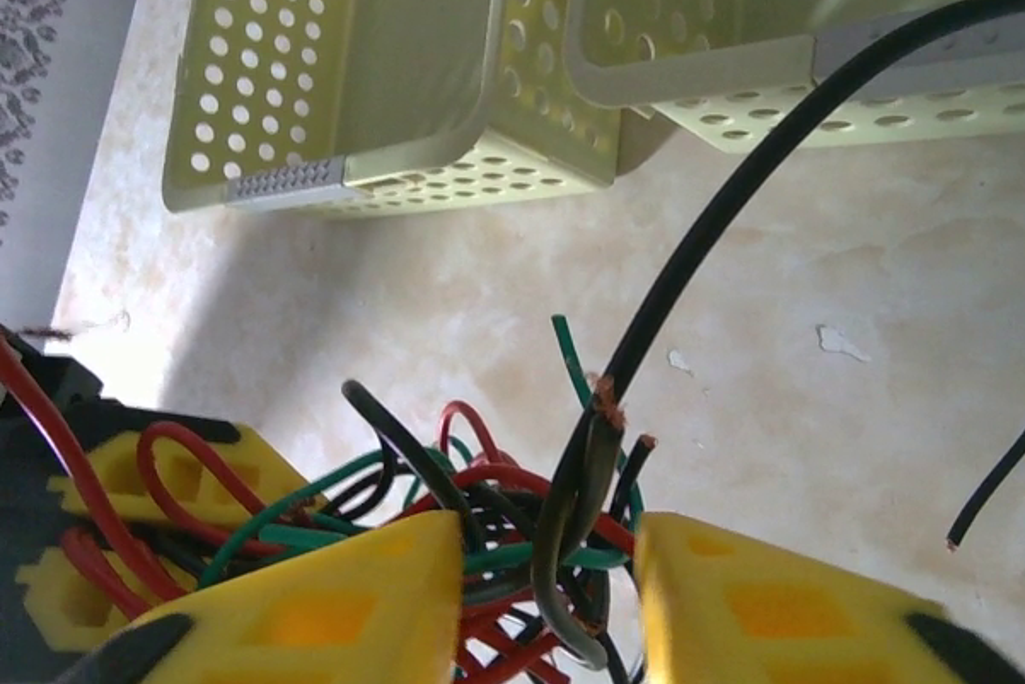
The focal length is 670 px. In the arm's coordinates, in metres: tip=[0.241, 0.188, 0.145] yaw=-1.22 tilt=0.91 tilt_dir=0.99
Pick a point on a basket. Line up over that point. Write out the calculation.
Basket: pixel (369, 70)
Going straight down, the gripper lands at: (550, 545)
Offset right in the image ≈ -0.215 m
Offset up in the image ≈ 0.216 m
Image right, in the arm's axes = (cos(yaw), sin(yaw)) = (cos(-1.22), sin(-1.22)) = (0.344, -0.939)
Image up, in the arm's axes = (-sin(yaw), cos(yaw)) = (0.939, 0.344)
Move = offset right × image right + offset up × image up = -0.215 × (0.344, -0.939) + 0.216 × (0.939, 0.344) = (0.129, 0.276) m
Goal = tip + move = (0.241, 0.188) + (0.129, 0.276) = (0.370, 0.464) m
Distance to move = √(0.129² + 0.276²) = 0.305 m
Lined up already (within 0.02 m)? 0.305 ≥ 0.02, so no
